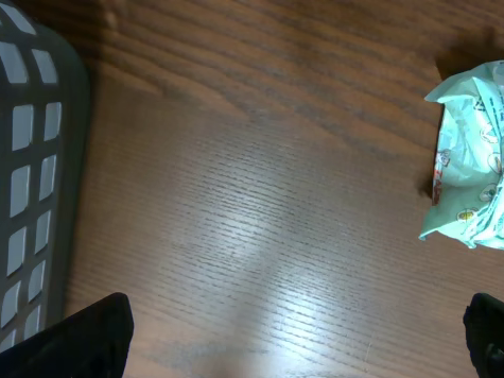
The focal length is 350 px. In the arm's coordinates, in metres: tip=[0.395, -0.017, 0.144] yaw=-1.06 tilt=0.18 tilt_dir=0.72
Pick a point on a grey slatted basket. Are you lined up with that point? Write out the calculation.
Grey slatted basket: at (21, 83)
Going straight down, the gripper lands at: (303, 180)
Error right in the picture ≈ -0.131 m
Error up in the picture ≈ 0.062 m
Picture right, in the arm's axes = (cos(yaw), sin(yaw)) = (cos(-1.06), sin(-1.06)) = (0.489, -0.872)
Picture up, in the arm's axes = (-sin(yaw), cos(yaw)) = (0.872, 0.489)
Move = error right * picture right + error up * picture up = -0.131 * (0.489, -0.872) + 0.062 * (0.872, 0.489) = (-0.010, 0.145) m
Target = tip + move = (0.395, -0.017) + (-0.010, 0.145) = (0.385, 0.128) m
Distance to move = sqrt((-0.010)^2 + 0.145^2) = 0.145 m
Lined up (within 0.02 m)? 0.145 >= 0.02, so no
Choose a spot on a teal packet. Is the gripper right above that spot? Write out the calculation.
Teal packet: at (496, 97)
Going straight down, the gripper lands at: (303, 180)
Error right in the picture ≈ 0.103 m
Error up in the picture ≈ 0.059 m
Picture right, in the arm's axes = (cos(yaw), sin(yaw)) = (cos(-1.06), sin(-1.06)) = (0.489, -0.872)
Picture up, in the arm's axes = (-sin(yaw), cos(yaw)) = (0.872, 0.489)
Move = error right * picture right + error up * picture up = 0.103 * (0.489, -0.872) + 0.059 * (0.872, 0.489) = (0.102, -0.061) m
Target = tip + move = (0.395, -0.017) + (0.102, -0.061) = (0.497, -0.078) m
Distance to move = sqrt(0.102^2 + (-0.061)^2) = 0.119 m
Lined up (within 0.02 m)? 0.119 >= 0.02, so no
